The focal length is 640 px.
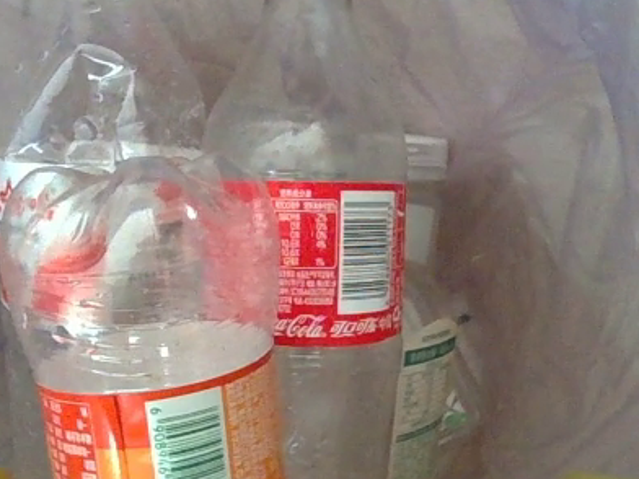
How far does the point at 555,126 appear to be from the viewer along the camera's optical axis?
0.827ft

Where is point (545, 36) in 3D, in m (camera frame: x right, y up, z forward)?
(0.078, 0.070, 0.232)

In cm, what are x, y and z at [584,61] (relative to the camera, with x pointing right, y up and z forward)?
(9.0, 6.1, 22.8)

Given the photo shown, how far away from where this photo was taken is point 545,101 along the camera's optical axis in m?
0.250

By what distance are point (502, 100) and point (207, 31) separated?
0.117 metres

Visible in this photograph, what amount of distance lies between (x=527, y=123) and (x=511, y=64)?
25 millimetres

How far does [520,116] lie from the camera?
0.259 metres

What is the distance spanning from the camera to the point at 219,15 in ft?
0.746

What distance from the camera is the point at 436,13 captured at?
0.245 metres

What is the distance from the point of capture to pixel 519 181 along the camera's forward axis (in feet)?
0.885

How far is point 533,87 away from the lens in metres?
0.249

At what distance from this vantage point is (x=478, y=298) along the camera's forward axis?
0.935 feet

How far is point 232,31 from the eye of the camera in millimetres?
232

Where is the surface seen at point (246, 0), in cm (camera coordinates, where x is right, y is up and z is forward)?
(-2.6, 8.3, 22.6)

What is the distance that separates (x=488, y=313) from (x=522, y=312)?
0.57 inches
